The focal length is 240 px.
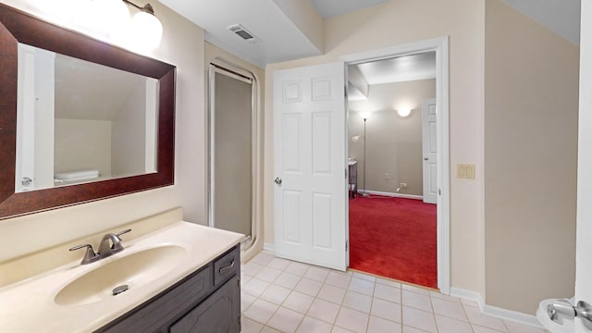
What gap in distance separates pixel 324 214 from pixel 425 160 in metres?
3.61

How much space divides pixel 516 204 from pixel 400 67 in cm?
339

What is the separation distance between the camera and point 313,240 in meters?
2.47

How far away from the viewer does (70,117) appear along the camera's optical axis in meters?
1.07

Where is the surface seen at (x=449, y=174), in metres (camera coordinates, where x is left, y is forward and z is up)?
(-1.26, 1.94, -0.06)

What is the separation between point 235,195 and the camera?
2477 mm

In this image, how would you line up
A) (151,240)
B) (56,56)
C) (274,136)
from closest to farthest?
(56,56)
(151,240)
(274,136)

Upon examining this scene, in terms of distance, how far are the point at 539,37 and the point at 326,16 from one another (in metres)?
1.66

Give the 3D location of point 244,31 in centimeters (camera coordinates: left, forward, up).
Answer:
(42, 190, 109)

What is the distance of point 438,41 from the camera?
1958mm

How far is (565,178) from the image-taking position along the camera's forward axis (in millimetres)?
1516

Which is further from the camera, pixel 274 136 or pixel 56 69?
pixel 274 136

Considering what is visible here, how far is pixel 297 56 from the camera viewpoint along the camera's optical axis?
2.45 metres

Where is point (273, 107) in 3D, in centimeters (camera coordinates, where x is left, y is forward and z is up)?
(25, 262, 65)

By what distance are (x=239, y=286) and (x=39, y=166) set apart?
1058 mm

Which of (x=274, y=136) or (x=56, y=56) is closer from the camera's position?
(x=56, y=56)

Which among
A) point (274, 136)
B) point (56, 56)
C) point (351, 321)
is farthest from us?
point (274, 136)

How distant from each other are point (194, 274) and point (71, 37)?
120cm

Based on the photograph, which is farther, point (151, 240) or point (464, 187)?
point (464, 187)

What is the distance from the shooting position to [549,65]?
152 cm

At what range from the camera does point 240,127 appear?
2514 millimetres

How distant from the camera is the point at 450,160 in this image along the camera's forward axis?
6.35 ft

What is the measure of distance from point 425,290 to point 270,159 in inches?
76.6
